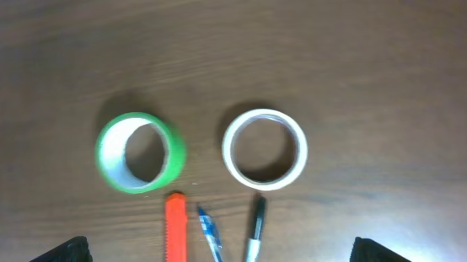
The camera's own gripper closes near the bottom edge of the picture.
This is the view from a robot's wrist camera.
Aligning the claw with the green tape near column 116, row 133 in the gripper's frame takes 12.7 cm left and 4.4 cm down.
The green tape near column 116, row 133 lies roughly 26.5 cm from the fingertips.
